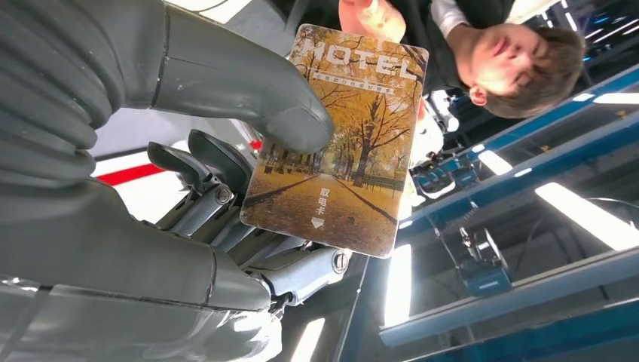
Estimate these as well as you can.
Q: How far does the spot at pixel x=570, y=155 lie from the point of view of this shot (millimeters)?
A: 3779 millimeters
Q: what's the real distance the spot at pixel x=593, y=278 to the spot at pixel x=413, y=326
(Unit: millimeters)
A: 1207 millimeters
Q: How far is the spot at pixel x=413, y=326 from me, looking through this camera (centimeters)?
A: 246.0 centimeters
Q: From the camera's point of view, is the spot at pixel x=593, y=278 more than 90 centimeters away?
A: yep
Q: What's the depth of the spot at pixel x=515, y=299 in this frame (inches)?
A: 86.6 inches
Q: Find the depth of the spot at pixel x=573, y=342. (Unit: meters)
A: 1.963 meters
